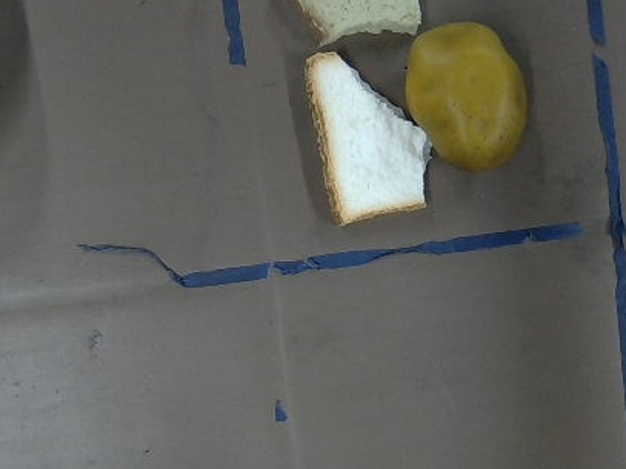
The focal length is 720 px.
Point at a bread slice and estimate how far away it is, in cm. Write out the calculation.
Pixel: (372, 151)
Edge pixels: (360, 77), (387, 213)
Span in pixels = sqrt((387 - 360)**2 + (213 - 77)**2) = 139 px
Actual span ~ 8.8 cm
Distance from the camera = focal length * actual span / span in pixels = 720 * 8.8 / 139 = 45.6 cm
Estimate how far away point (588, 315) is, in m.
0.483
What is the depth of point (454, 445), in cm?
48.5
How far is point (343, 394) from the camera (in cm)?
48.0
